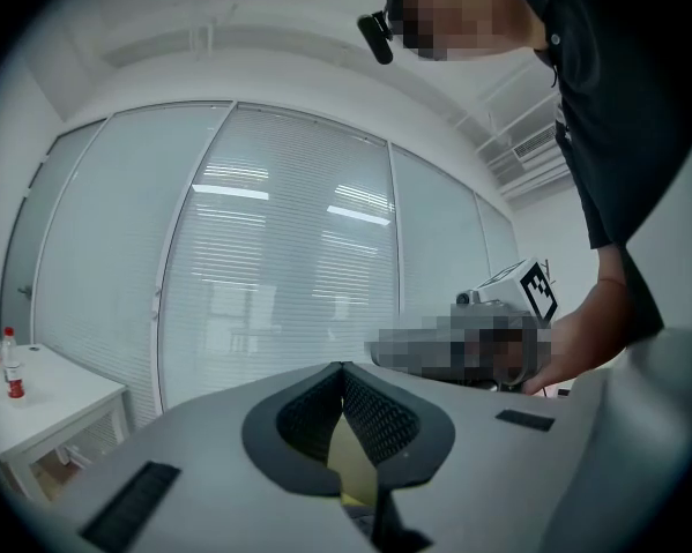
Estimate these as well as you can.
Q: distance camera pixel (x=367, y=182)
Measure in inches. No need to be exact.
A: 38
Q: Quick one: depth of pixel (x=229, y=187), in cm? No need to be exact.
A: 67
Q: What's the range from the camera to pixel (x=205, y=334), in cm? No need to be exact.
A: 55
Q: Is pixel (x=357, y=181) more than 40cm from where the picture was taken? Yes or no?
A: Yes.
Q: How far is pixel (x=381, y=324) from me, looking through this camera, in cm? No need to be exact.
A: 85
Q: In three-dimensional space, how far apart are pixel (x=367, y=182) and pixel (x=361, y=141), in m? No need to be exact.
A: 0.38
